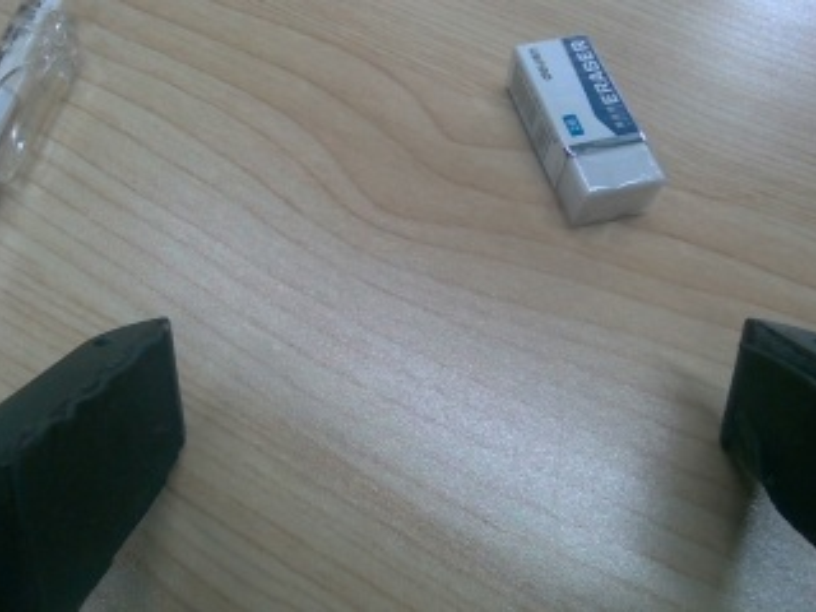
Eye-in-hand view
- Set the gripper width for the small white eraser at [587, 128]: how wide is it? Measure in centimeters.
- 2.0 cm
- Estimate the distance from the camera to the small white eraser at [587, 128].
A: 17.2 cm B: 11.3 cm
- B: 11.3 cm
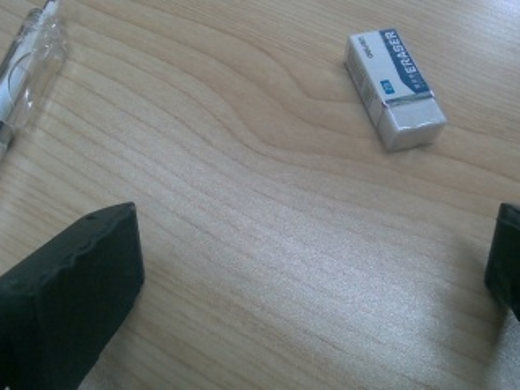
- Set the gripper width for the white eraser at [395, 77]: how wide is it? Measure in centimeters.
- 2.0 cm
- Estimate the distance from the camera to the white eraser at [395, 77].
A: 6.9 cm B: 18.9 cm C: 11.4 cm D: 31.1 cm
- C: 11.4 cm
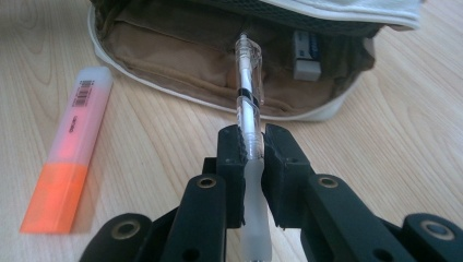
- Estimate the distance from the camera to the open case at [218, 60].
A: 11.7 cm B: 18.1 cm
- B: 18.1 cm
